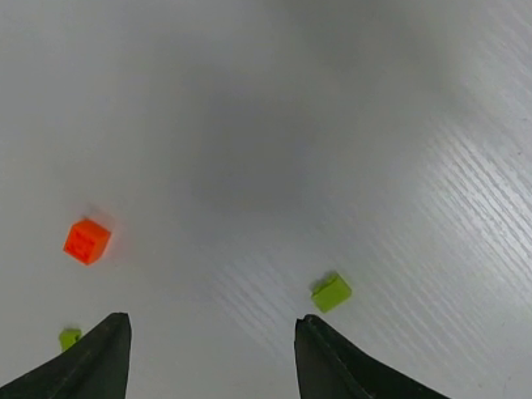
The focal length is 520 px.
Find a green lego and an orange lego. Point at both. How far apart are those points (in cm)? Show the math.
Green lego: at (332, 291), depth: about 23.5 cm
Orange lego: at (88, 238), depth: about 25.8 cm
Offset across the image: about 12.0 cm
Depth offset = 25.8 - 23.5 = 2.3 cm
Total distance = sqrt(offset across the image^2 + depth offset^2) = sqrt(12.0^2 + 2.3^2) = 12.2 cm
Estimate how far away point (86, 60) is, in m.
0.241
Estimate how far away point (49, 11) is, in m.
0.239
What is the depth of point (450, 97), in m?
0.201
